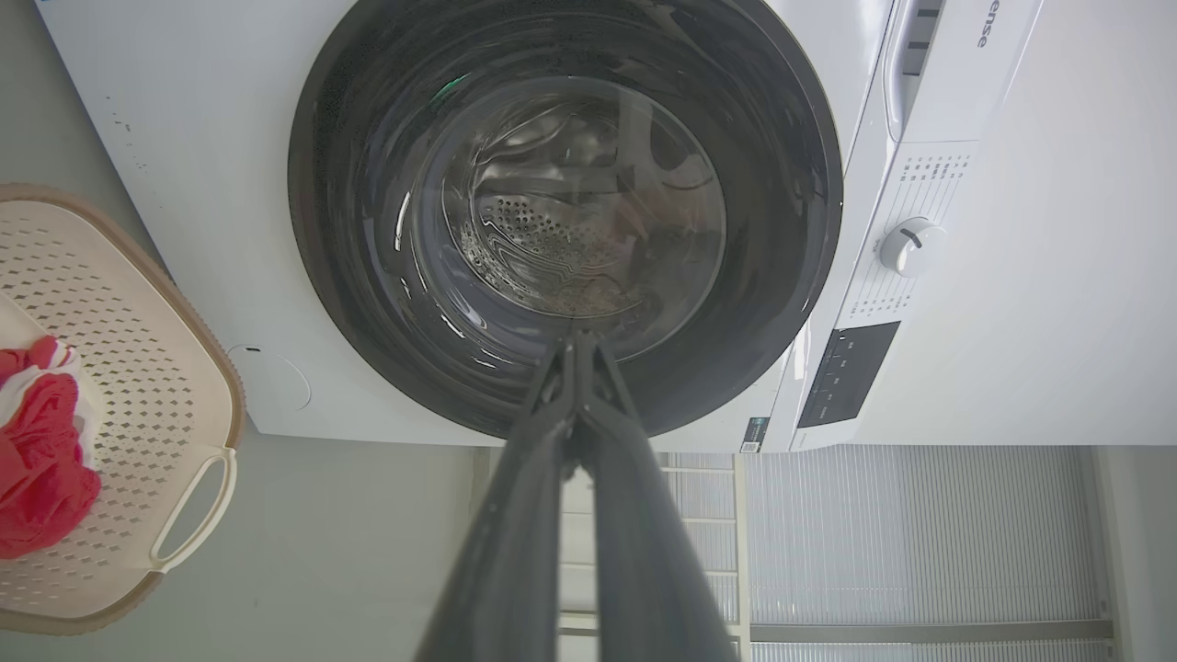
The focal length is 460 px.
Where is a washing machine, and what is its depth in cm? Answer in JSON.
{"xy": [447, 180], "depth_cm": 46.7}
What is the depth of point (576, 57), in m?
0.36
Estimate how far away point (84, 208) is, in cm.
30.2
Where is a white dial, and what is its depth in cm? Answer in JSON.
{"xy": [913, 245], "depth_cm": 43.7}
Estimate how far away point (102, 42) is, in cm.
36.4
